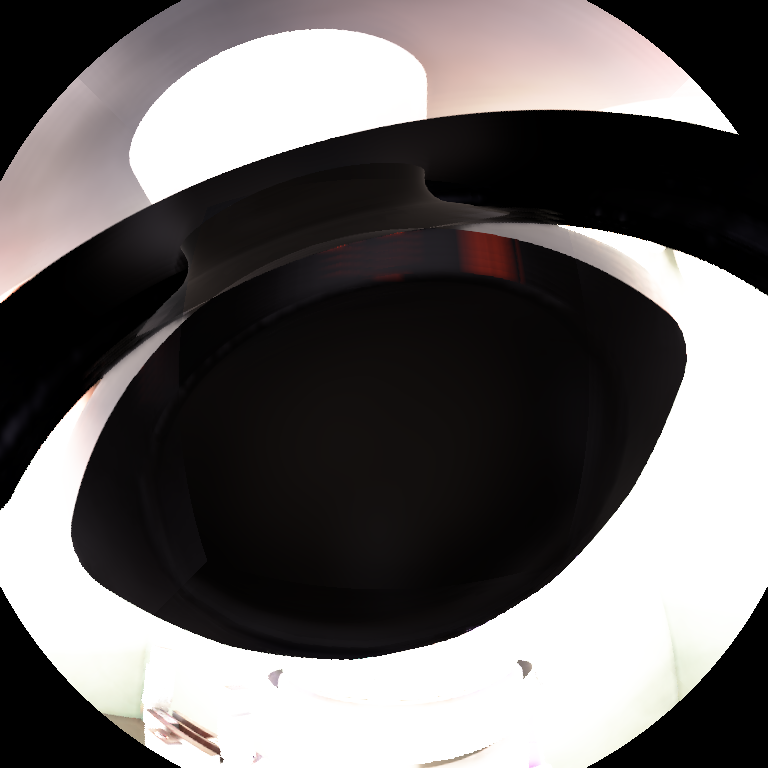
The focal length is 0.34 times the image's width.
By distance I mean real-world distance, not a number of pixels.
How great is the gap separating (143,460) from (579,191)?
0.345ft

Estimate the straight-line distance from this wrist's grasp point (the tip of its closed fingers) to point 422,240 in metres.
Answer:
0.087

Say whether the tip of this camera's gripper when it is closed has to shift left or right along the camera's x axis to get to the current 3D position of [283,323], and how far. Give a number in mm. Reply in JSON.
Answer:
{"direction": "left", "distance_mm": 38}

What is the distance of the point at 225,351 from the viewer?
77mm

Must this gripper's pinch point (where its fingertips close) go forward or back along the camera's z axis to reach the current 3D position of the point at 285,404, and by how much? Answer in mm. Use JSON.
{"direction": "back", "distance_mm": 112}

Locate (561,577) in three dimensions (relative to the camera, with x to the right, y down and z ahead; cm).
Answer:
(3.7, 4.1, 3.5)

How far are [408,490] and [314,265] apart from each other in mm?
89

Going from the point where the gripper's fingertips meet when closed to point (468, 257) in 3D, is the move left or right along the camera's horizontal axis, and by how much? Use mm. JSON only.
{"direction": "right", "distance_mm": 25}

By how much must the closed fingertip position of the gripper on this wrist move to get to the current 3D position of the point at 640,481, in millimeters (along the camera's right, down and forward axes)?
(1891, 730, 1007)

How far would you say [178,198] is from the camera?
0.41 inches

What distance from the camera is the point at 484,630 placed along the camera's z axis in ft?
0.107

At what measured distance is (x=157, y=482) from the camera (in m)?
0.035

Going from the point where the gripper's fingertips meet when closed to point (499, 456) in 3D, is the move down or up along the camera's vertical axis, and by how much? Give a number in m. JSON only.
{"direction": "down", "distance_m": 0.019}

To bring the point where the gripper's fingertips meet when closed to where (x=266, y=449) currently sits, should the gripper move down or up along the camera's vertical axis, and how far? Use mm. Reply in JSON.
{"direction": "down", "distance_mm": 20}

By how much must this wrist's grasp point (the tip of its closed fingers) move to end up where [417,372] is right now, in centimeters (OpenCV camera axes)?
(0.3, 0.8, -11.3)

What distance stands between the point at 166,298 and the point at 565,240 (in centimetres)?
9.4

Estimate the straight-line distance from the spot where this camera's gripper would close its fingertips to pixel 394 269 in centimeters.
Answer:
7.4

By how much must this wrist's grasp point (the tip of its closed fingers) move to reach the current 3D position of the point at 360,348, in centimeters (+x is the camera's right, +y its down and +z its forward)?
(-0.8, 0.3, -10.1)

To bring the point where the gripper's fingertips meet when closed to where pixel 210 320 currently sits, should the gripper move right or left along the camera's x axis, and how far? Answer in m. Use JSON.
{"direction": "left", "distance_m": 0.060}

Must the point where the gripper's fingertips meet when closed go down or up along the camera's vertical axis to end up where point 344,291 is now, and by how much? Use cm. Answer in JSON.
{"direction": "up", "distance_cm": 2.6}
